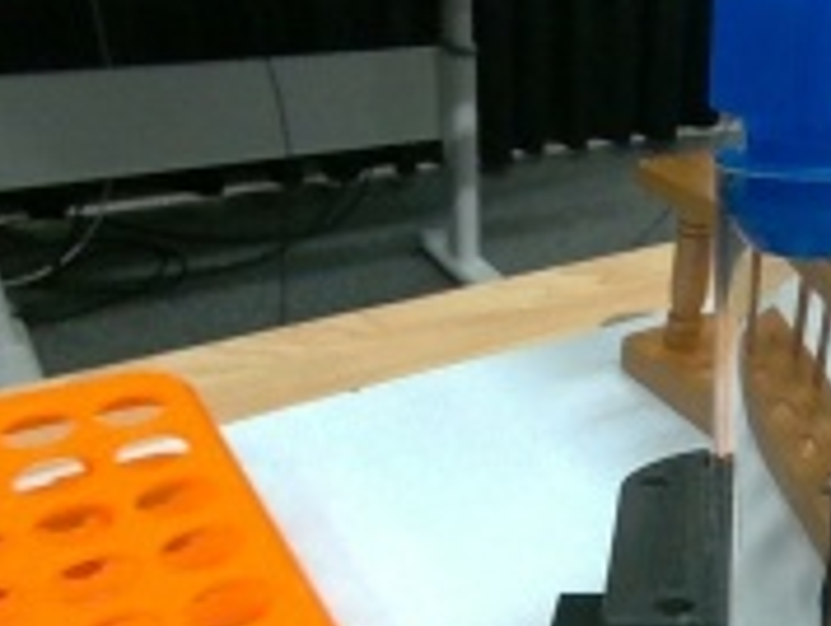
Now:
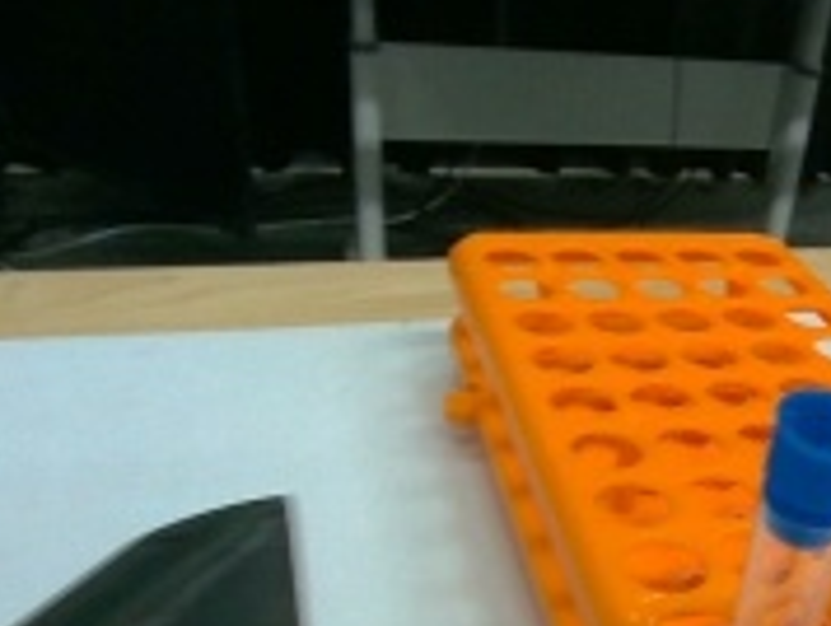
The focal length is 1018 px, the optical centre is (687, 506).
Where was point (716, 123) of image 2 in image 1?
[378, 118]
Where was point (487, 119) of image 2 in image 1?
[103, 152]
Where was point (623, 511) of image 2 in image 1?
out of view
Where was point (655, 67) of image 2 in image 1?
[289, 69]
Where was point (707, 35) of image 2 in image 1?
[354, 22]
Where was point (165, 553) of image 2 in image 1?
on the gripper
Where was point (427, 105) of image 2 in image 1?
[23, 146]
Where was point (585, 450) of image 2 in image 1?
out of view
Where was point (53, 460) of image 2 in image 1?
out of view
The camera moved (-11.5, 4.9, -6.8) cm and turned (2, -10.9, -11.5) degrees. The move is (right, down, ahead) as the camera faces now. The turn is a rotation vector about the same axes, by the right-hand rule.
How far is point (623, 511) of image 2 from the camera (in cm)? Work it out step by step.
In image 1: out of view, so can't triangulate
Estimated depth ≈ 24.4 cm
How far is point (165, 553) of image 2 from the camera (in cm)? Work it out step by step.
In image 1: it moves with the camera, so can't triangulate
Estimated depth ≈ 7.6 cm
